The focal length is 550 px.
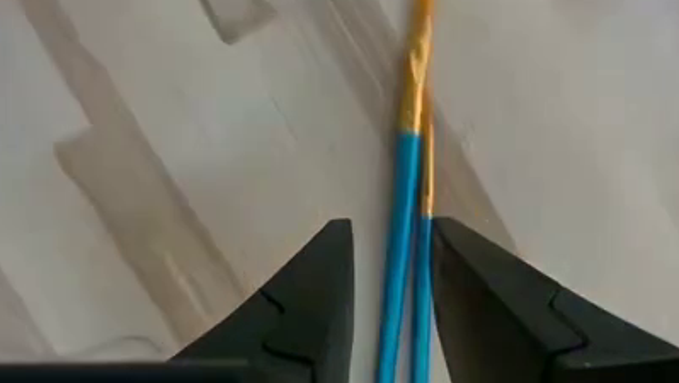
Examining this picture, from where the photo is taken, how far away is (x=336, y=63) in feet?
0.51

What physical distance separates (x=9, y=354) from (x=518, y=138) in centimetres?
16.0

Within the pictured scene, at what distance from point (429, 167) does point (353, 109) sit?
2.8cm

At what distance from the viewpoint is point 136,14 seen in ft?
0.51

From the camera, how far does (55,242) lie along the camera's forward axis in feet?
0.53

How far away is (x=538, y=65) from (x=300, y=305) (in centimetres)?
11.8

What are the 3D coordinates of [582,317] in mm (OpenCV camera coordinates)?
(29, 15, 67)

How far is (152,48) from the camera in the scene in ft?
0.51

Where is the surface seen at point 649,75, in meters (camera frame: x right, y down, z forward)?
(0.091, -0.034, 0.158)

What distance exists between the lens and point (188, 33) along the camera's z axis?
6.10 inches

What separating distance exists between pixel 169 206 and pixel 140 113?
0.091ft

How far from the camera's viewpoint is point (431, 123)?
159mm

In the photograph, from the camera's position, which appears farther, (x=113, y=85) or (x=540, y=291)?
(x=113, y=85)

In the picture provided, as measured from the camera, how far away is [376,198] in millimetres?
161

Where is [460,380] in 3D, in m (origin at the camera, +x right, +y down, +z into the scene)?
(0.019, 0.030, 0.090)

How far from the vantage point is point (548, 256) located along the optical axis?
16.3cm

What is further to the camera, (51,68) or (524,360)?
(51,68)

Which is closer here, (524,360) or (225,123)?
(524,360)

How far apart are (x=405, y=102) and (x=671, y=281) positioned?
96mm

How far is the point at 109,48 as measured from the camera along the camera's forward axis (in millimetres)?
155

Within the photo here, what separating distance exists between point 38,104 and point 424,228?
116 millimetres
